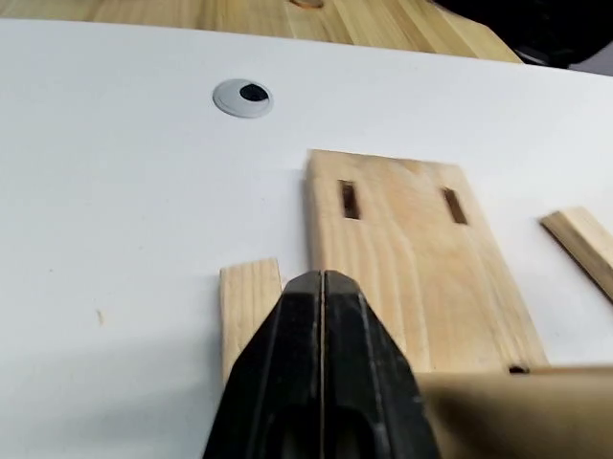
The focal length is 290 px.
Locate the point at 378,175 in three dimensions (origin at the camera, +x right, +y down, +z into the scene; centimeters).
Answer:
(4.9, -5.7, 22.2)

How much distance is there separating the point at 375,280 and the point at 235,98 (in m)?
0.260

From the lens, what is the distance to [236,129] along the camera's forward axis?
0.288m

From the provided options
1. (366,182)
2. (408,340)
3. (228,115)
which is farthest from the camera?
(228,115)

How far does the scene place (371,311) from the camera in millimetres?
71

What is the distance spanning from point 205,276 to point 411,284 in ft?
0.457

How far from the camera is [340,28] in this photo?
18.77 inches

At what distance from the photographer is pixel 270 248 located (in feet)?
0.742

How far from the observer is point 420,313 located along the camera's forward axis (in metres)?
0.166

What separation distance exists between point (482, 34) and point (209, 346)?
2.429 ft

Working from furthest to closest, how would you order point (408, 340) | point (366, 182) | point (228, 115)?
point (228, 115) > point (366, 182) > point (408, 340)

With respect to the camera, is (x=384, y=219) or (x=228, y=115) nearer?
(x=384, y=219)

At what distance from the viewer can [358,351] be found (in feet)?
0.201

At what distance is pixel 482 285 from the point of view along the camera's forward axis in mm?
185

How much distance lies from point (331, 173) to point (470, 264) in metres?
0.115

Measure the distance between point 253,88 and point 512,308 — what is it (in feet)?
1.061

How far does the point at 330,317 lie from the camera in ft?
0.223

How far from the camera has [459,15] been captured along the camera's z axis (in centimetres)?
59.4

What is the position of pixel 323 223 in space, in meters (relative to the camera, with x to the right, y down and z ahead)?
(0.006, -0.018, 0.189)

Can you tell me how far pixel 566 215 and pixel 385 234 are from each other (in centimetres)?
21.5

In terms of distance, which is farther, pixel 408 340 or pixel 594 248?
pixel 594 248

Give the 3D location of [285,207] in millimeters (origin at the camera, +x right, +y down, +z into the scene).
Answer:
(-25, -37, 249)
